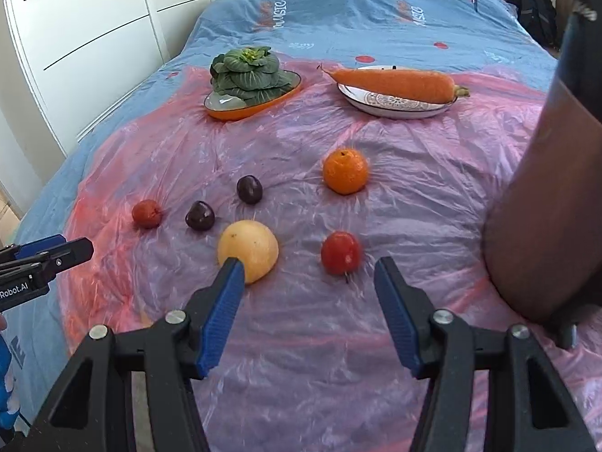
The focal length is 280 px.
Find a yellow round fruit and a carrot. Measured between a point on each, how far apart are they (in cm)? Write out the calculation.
Yellow round fruit: at (248, 240), depth: about 20.8 cm
Carrot: at (416, 85), depth: about 35.5 cm
Gap across the image: about 27.3 cm
Depth gap = 35.5 - 20.8 = 14.7 cm
Straight-line distance = sqrt(gap across the image^2 + depth gap^2) = sqrt(27.3^2 + 14.7^2) = 31.0 cm
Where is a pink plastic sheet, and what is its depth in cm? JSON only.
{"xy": [310, 390], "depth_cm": 14.5}
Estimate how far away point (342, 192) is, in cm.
26.3
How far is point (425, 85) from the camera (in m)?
0.350
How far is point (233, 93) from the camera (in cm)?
40.0
